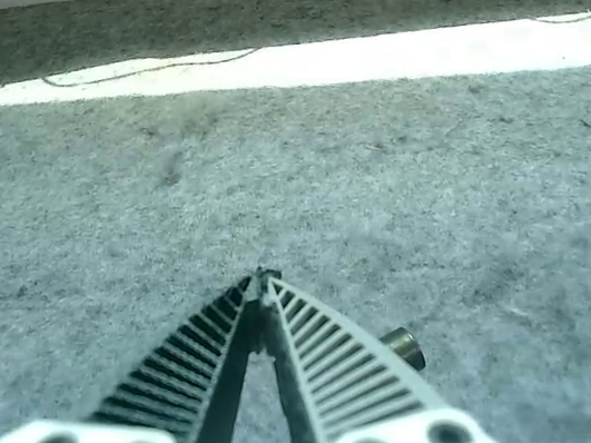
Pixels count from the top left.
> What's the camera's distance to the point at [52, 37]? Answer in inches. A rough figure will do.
About 15 in from the camera.
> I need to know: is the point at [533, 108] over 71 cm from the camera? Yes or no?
No
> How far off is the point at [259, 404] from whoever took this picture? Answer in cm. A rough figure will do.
It's roughly 20 cm from the lens.
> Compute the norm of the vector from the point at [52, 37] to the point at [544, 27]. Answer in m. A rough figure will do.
Around 0.36 m, point to point.
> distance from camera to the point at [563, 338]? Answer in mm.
I'd say 206 mm.
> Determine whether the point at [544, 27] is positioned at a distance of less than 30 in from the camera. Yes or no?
Yes
